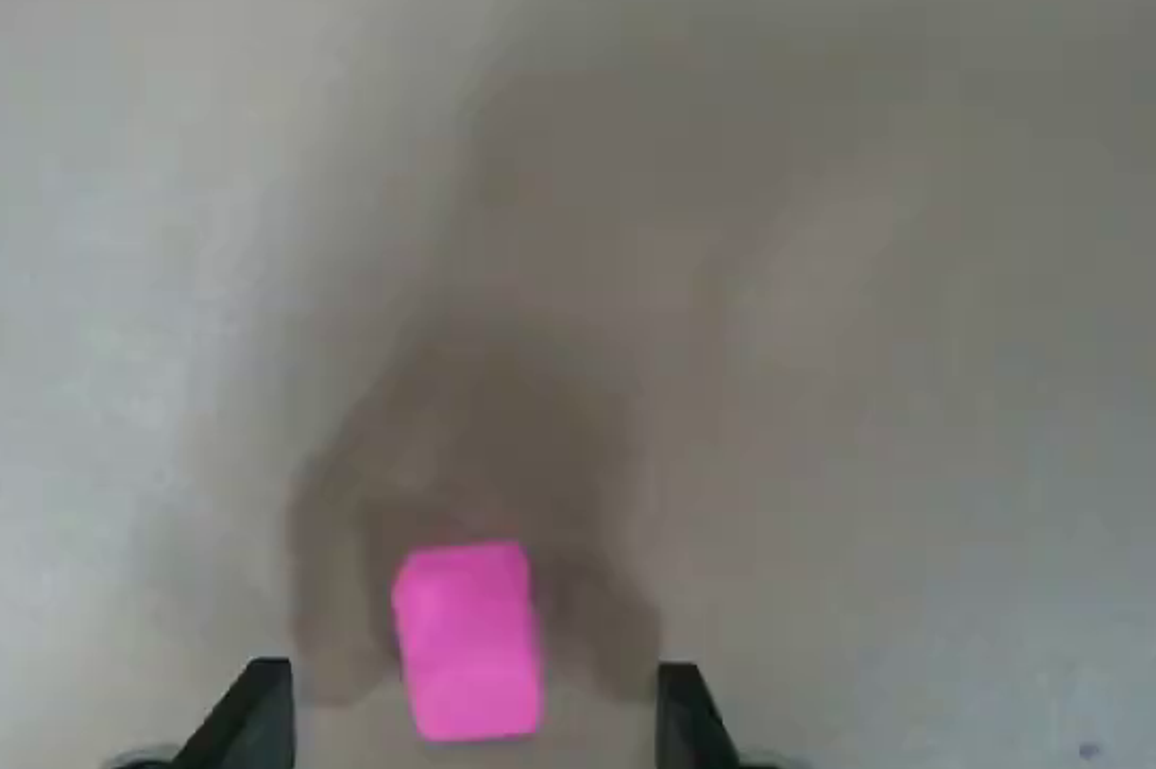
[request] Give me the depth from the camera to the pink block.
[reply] 14.2 cm, roughly.
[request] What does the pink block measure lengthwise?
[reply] Somewhere around 3.5 cm.
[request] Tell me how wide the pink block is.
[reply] Approximately 2.4 cm.
